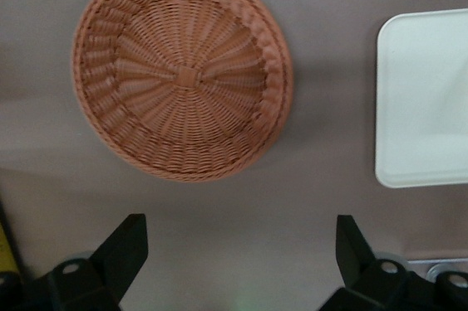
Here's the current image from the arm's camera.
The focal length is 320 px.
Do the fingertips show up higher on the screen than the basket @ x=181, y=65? No.
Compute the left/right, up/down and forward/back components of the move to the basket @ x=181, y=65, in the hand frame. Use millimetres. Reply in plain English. 109 mm to the left, 74 mm up and 309 mm forward, gripper frame.
